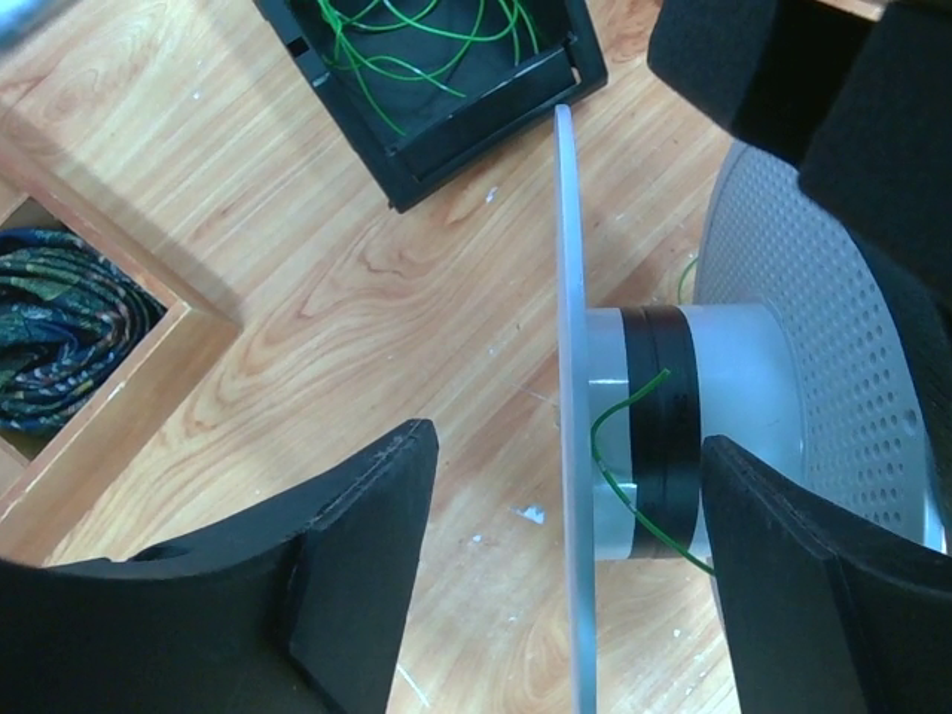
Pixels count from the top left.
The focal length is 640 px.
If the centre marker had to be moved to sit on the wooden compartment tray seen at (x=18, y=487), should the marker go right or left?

left

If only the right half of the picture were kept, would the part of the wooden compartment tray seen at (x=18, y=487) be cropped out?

yes

